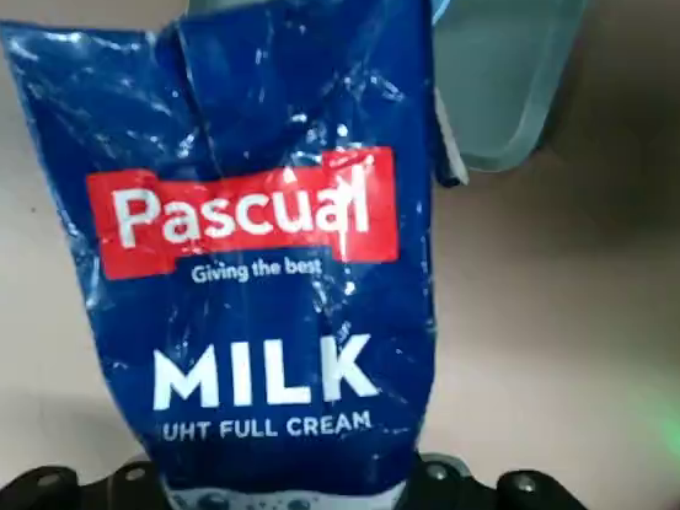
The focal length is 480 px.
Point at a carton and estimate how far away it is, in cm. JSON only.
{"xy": [264, 251], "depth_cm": 7.4}
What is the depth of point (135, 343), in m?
0.077
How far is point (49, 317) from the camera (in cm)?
38.2
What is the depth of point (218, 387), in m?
0.078
